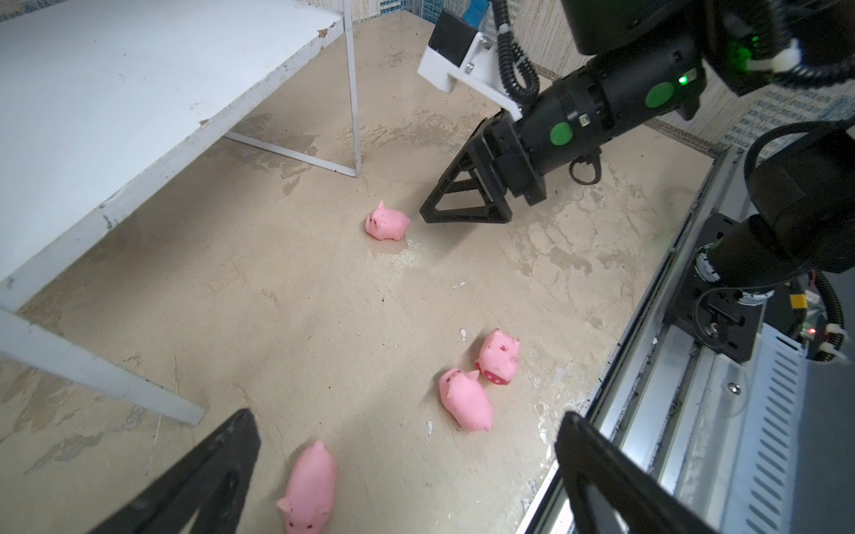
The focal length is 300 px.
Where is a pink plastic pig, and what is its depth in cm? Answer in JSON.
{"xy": [304, 505], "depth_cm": 18.4}
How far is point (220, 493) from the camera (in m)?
0.07
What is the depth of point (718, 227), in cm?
37.5
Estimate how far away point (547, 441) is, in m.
0.24
